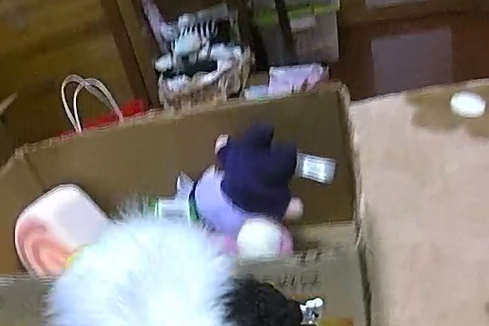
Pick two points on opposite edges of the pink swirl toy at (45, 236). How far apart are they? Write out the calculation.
Real size ~ 6.8 cm
Edge pixels: (21, 261), (88, 195)
Size in the image = sqrt((88 - 21)**2 + (261 - 195)**2) = 94 px
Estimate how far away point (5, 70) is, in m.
1.487
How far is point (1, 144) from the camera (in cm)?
123.9
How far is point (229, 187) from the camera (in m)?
0.291
